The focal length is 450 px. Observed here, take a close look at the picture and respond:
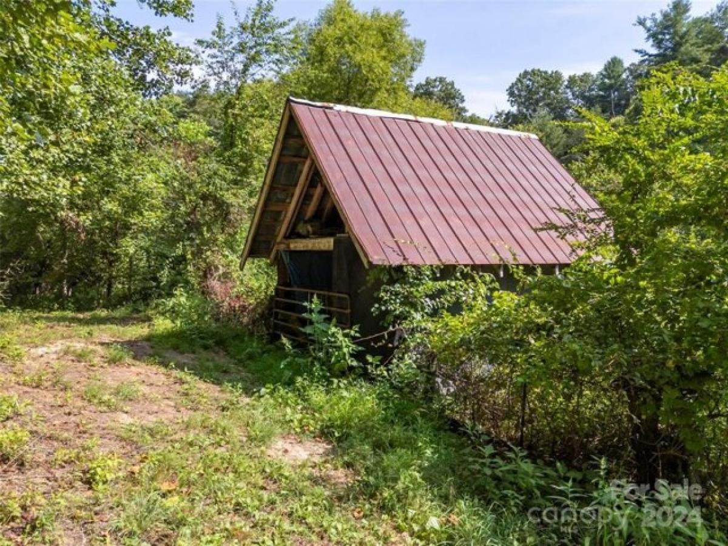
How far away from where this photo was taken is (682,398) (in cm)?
318

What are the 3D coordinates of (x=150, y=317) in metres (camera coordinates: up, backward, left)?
(-1.14, -11.43, 5.44)

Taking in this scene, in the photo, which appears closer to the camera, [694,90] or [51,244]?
[694,90]

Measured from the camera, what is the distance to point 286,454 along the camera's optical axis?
4086mm

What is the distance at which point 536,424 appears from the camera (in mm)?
4344

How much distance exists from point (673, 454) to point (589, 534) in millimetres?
1101

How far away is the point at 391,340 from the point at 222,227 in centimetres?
842

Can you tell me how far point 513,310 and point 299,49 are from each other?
16.0 m

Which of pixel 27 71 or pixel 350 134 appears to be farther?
pixel 350 134

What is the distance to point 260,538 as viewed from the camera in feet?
9.24

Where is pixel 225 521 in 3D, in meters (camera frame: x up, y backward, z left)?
(-1.62, -2.92, 0.90)

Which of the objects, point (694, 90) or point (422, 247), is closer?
point (694, 90)

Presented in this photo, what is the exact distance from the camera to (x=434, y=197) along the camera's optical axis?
24.5 feet

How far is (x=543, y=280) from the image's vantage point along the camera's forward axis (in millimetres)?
3910

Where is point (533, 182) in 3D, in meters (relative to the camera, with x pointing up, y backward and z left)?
(1.83, -9.10, -3.44)

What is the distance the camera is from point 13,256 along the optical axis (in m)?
15.2

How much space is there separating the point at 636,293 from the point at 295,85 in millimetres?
20730

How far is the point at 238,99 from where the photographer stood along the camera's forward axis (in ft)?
53.3

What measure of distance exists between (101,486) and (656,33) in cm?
4300

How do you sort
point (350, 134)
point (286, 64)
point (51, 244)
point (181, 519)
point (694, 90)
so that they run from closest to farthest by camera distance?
1. point (181, 519)
2. point (694, 90)
3. point (350, 134)
4. point (51, 244)
5. point (286, 64)

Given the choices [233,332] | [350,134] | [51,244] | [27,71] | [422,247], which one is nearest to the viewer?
[27,71]

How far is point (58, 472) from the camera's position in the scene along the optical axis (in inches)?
127

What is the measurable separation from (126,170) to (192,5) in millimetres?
4378
